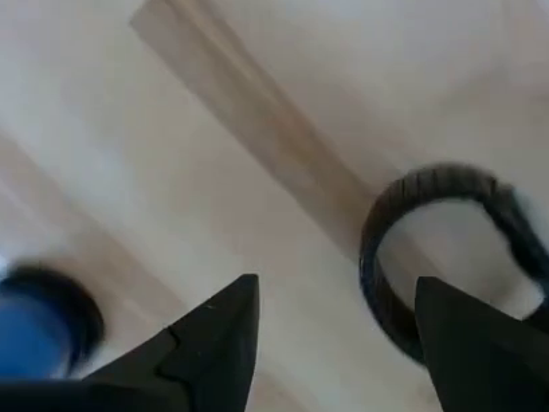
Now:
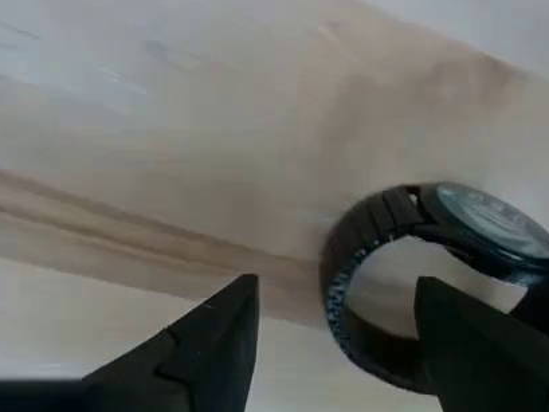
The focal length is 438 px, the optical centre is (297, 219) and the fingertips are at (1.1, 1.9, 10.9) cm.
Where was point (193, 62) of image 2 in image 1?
out of view
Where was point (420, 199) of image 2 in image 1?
[495, 186]
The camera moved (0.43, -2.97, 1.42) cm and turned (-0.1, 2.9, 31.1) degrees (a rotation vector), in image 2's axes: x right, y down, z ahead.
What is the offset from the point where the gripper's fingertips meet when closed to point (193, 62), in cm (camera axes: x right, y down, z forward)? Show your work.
Match in image 1: out of view, so can't triangulate
Depth: about 10.3 cm
Right of the camera = (x - centre x) * depth / focal length = (193 - 297) * 10.3 / 438 = -2.4 cm
Down from the camera = (y - centre y) * depth / focal length = (62 - 219) * 10.3 / 438 = -3.7 cm
From the fingertips = (right, down, depth) - fingertips = (-2.4, -3.7, 10.3) - (1.1, 1.9, 10.9) = (-3.5, -5.6, -0.6) cm
Is that point where the fingertips would close? no
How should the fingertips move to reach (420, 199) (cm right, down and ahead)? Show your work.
Match in image 1: (495, 186)
Lens distortion: small
With the camera's turn undone = (495, 186) rotated by (0.1, -2.9, -31.1) degrees = (426, 96)
Disparity in y = 96 - 199 = -103 px
Pixels from centre = 96 - 219 = -123 px
Depth = (focal length * move down - pixels from centre * move ahead) / disparity = (438 * (-2.97) - (-123) * 1.42) / (-103) = (-1300.86 - (-174.66)) / (-103) = -1126.2 / (-103) = 10.9 cm
Right of the camera = (x - centre x) * depth / focal length = (420 - 297) * 10.9 / 438 = 3.1 cm
Down from the camera = (y - centre y) * depth / focal length = (199 - 219) * 10.9 / 438 = -0.5 cm
From the fingertips = (right, down, depth) - fingertips = (3.1, -0.5, 10.9) - (1.1, 1.9, 10.9) = (2.0, -2.4, 0.0) cm
Is that point where the fingertips would close? no
